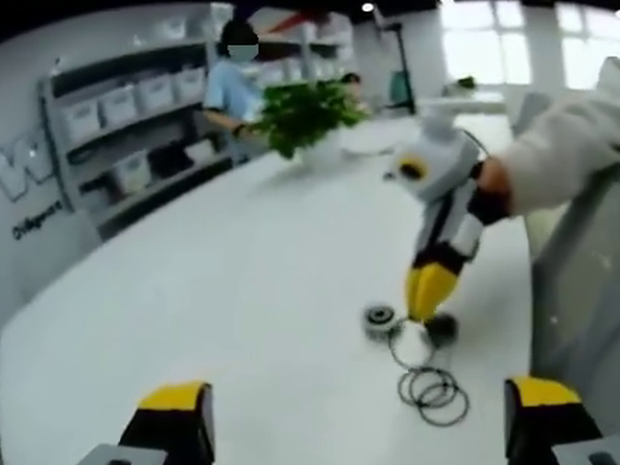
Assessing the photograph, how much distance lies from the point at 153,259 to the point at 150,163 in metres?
2.122

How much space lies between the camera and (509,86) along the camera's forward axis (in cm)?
369.9

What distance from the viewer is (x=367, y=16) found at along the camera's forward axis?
4270 millimetres

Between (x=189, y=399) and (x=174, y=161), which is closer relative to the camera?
(x=189, y=399)

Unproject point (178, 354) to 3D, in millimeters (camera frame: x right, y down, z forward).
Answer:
(-178, 155, 346)

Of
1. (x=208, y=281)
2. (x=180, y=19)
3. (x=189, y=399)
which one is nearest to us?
(x=189, y=399)

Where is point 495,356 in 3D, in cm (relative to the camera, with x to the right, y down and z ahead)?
(17.4, 12.0, 23.0)

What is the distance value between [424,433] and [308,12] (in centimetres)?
493.3

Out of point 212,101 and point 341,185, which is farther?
point 212,101

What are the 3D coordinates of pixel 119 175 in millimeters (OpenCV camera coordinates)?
(-1484, -441, 1955)

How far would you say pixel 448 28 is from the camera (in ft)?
12.670

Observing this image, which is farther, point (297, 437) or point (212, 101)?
point (212, 101)

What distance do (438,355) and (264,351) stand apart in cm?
19.0

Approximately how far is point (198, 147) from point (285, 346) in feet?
8.496

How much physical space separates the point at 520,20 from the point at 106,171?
5903 millimetres

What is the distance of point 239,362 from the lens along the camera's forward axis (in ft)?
1.033

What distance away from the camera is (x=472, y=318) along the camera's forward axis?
0.929ft

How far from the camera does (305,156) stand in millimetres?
945

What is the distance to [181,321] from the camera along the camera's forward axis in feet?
1.346

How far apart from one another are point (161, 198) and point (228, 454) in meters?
2.743

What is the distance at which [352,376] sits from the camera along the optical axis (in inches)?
10.39

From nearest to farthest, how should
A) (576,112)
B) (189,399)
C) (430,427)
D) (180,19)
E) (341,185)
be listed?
(189,399) < (430,427) < (576,112) < (341,185) < (180,19)

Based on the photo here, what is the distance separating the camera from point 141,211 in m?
2.432
